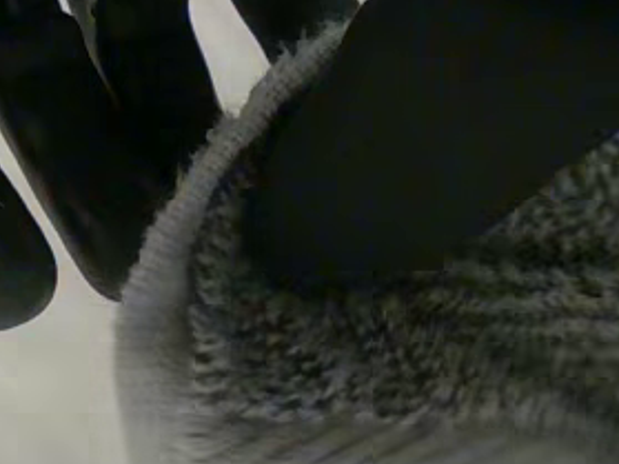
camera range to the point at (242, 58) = 24 in
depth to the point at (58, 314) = 20 in
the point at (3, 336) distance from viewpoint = 20 in
